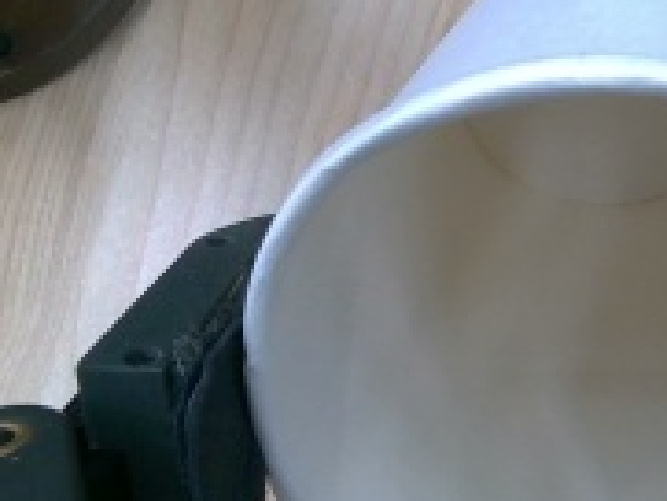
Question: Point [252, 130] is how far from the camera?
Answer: 21.6 centimeters from the camera.

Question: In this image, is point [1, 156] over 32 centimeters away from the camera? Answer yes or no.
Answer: No.

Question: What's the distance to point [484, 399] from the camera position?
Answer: It's roughly 9.6 centimeters from the lens.

